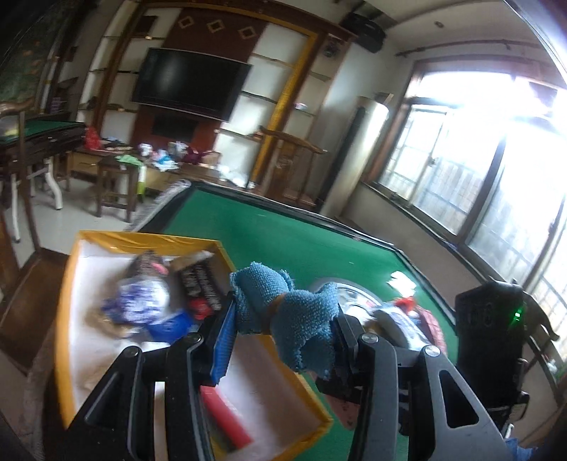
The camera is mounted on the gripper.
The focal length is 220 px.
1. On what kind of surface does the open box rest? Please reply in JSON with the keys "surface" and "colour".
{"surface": "felt-topped table", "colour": "green"}
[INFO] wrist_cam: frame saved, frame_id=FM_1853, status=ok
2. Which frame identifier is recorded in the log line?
FM_1853
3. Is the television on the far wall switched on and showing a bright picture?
No, its screen is dark.
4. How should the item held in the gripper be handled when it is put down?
Lower it fully to the intended spot before opening the jaws, so that the soft fabric does not snag or drop.
5. Tell me: the crumpled blue terry cloth near (283, 312) or point (455, 200), which is nearer the camera?
crumpled blue terry cloth near (283, 312)
